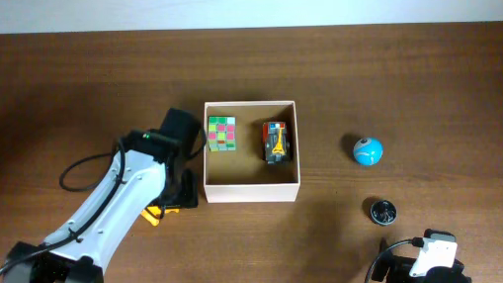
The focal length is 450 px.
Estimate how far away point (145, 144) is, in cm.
59.9
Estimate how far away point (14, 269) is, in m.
0.432
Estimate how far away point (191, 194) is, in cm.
77.8
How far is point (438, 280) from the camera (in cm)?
62.0
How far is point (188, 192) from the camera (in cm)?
77.8
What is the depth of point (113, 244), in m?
0.500
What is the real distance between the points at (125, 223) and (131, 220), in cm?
1.9
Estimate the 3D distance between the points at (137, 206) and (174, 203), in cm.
22.0
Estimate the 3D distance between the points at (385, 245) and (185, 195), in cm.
35.8
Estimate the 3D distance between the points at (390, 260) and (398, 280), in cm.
3.4
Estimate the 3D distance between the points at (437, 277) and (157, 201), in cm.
44.0
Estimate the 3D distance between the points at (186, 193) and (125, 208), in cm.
26.4
